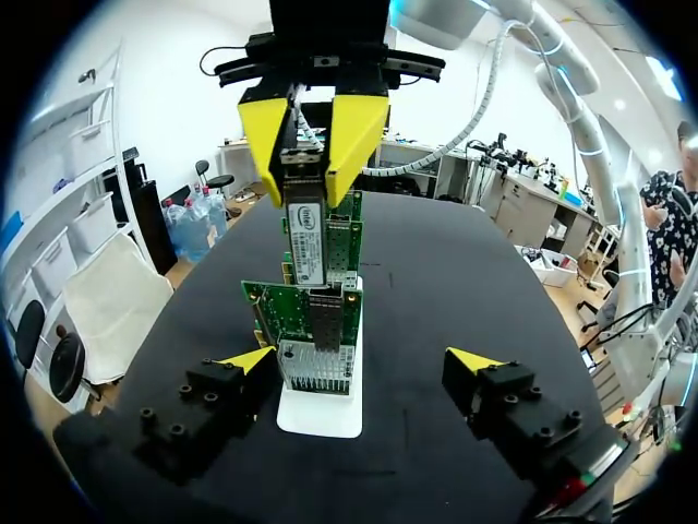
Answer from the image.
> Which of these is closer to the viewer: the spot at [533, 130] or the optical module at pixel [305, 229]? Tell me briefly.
That's the optical module at pixel [305, 229].
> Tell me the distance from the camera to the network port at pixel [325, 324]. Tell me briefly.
It's roughly 115 mm from the lens.
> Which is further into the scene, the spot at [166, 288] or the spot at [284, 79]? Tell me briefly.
The spot at [166, 288], by depth.
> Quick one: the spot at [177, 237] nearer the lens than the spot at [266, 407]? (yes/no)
no
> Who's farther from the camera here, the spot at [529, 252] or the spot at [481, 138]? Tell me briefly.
It would be the spot at [481, 138].
